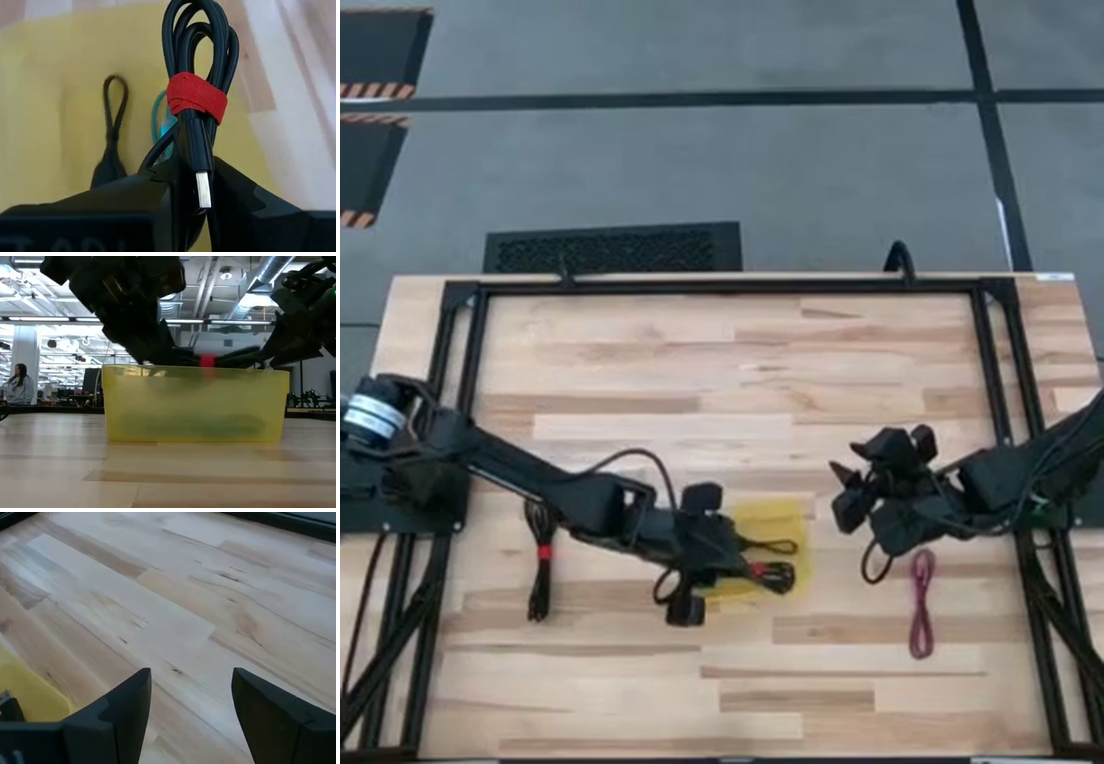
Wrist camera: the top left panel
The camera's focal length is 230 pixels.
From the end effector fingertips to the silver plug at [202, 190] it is 1.1 inches.
